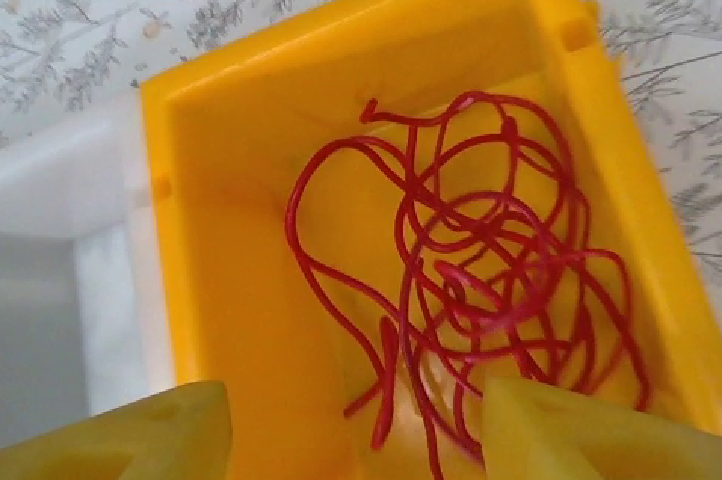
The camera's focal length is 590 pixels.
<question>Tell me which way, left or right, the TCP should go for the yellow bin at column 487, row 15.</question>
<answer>Right</answer>
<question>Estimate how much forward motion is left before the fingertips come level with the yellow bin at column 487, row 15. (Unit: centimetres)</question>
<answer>About 8.8 centimetres</answer>
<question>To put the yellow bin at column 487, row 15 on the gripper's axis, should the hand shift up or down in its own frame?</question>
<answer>Up</answer>
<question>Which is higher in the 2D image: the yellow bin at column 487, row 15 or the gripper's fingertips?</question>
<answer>The yellow bin at column 487, row 15</answer>
